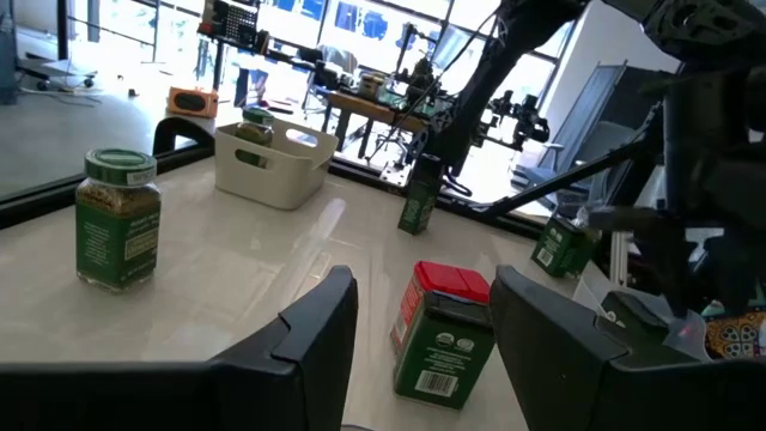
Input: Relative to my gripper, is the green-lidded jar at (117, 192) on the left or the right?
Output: Left
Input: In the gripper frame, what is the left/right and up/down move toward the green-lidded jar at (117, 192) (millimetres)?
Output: 233 mm to the left and 31 mm down
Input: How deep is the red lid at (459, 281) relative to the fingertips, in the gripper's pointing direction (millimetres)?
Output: 193 mm
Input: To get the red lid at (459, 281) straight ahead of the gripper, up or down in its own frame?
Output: Down
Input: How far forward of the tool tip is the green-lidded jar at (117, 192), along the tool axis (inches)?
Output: 8.2 in
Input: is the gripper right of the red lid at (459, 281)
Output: No
